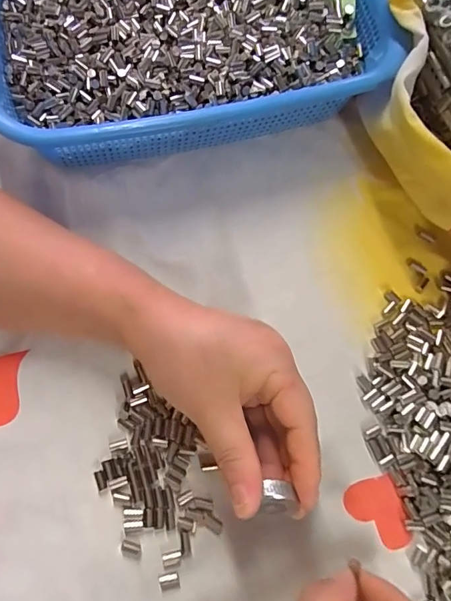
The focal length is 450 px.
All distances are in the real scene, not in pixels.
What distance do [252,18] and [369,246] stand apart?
184mm

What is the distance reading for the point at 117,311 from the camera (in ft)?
0.796

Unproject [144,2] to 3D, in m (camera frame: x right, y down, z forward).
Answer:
(-0.058, -0.216, 0.293)

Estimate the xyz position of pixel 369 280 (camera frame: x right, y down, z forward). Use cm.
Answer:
(9.9, -1.6, 32.6)

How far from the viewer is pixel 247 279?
12.24 inches

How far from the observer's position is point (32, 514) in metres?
0.270

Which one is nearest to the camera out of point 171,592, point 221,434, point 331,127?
point 221,434

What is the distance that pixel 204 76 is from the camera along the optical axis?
29.0cm

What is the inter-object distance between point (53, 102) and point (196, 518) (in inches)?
10.93

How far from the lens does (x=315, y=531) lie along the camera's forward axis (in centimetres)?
28.6

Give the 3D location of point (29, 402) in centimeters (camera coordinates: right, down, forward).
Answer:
(-12.4, 6.3, 28.0)

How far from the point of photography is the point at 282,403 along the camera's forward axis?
0.239m

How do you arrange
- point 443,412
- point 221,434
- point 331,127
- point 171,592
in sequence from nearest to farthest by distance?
point 221,434 → point 171,592 → point 443,412 → point 331,127

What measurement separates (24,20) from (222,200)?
196 mm

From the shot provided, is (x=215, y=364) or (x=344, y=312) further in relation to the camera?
(x=344, y=312)

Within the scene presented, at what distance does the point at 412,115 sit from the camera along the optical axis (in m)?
0.256

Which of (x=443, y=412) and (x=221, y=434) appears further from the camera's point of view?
(x=443, y=412)

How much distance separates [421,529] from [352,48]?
0.316 meters

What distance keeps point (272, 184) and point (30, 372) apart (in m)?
0.213

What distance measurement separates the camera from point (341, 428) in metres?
0.303

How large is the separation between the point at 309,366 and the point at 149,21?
0.263 meters

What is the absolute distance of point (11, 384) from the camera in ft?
0.919
